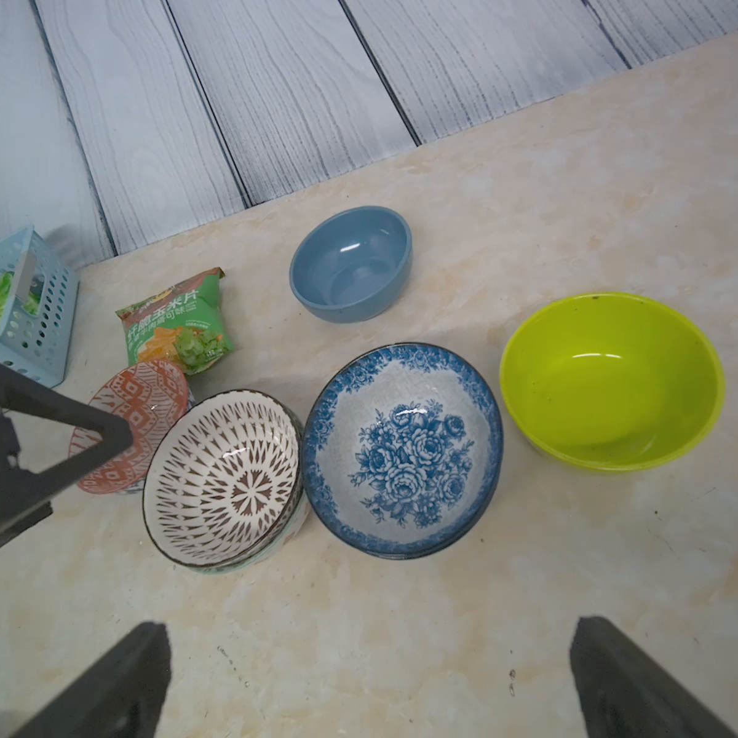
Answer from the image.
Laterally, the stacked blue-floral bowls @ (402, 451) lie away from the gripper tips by 2.3 cm to the right.
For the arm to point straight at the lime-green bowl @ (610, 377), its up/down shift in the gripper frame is 2.9 cm down.
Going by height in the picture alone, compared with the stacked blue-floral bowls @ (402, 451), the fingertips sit lower.
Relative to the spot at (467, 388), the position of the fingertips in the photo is lower.
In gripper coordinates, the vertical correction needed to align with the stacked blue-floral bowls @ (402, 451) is 7.0 cm down.
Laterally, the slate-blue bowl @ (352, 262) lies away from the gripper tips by 1.5 cm to the left.
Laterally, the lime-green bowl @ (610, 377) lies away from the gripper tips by 16.1 cm to the right.
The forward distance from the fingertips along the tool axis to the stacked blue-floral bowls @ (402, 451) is 16.4 cm.
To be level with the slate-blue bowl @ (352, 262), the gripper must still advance 35.0 cm.
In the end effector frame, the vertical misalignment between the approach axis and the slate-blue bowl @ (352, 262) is 0.8 cm up.
